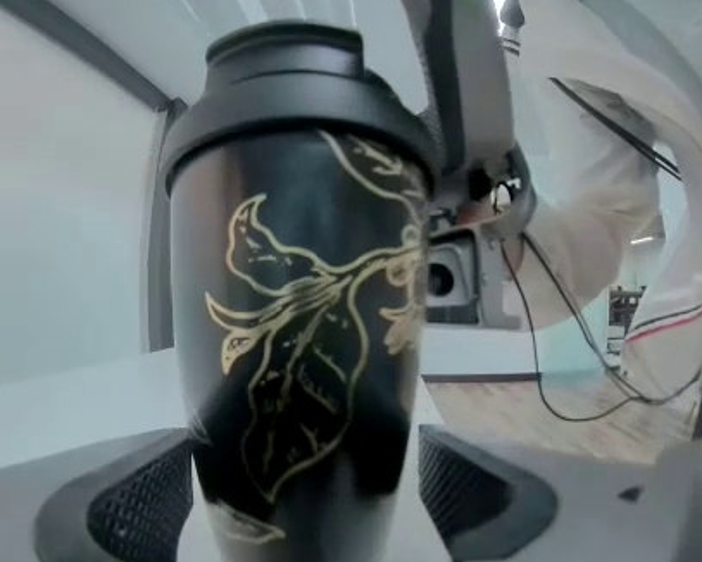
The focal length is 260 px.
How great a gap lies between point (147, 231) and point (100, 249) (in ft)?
0.752

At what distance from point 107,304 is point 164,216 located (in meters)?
0.430

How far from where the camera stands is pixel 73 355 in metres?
0.512

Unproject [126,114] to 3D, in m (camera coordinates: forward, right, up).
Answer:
(0.717, -0.860, 0.698)

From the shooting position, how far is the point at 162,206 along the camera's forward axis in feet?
2.939

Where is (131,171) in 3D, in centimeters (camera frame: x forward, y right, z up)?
(77.9, -84.7, 45.9)

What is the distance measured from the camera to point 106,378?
307 mm

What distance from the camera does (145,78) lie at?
736mm

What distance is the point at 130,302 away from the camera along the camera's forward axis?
2.539ft

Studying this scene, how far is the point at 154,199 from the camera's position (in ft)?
2.849

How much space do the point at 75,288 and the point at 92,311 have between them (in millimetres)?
99

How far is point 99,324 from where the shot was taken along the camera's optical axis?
0.627 m

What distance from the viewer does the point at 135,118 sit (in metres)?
0.765

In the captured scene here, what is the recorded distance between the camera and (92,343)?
59.0 centimetres

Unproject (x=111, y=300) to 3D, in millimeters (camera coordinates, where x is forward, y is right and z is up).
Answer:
(687, -841, -59)
